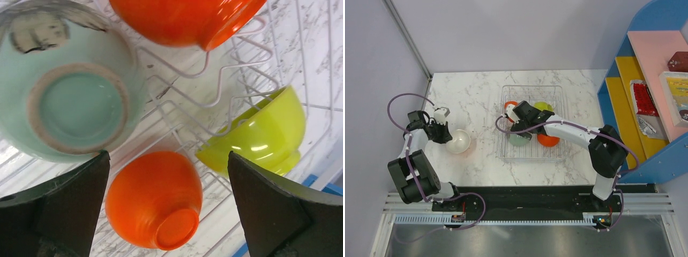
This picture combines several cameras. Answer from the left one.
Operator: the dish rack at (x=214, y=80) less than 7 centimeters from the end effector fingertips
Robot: no
